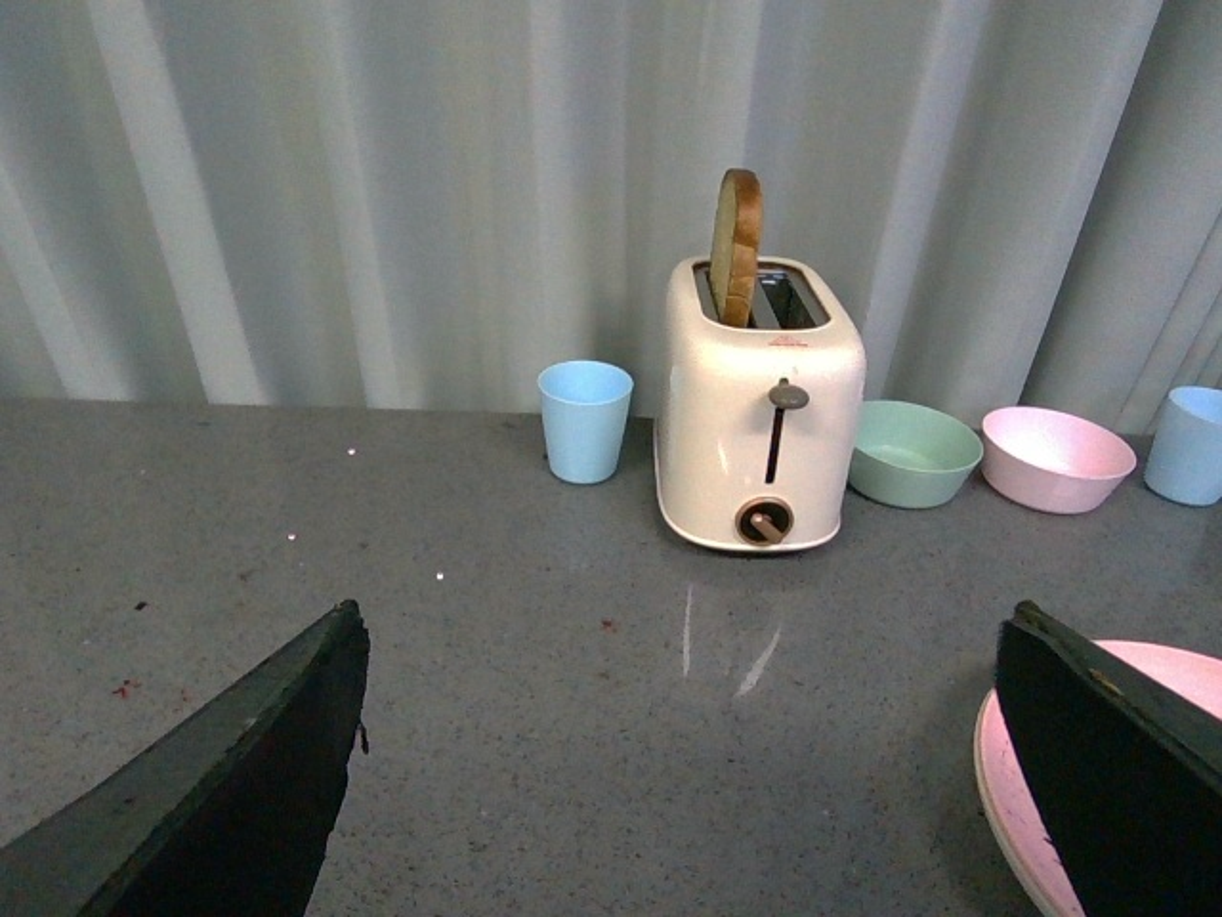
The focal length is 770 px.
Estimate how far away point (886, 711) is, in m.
0.442
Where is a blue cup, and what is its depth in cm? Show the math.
Location: (587, 392)
Opposite edges: (586, 362), (586, 482)
Apparent span = 482 - 362 = 120 px
Real span: about 10.2 cm
Distance from the camera = focal length * real span / apparent span = 770 * 10.2 / 120 = 65.4 cm
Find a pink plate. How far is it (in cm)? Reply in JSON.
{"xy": [1190, 673], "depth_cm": 43.7}
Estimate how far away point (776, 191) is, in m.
0.658
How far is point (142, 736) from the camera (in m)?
0.412
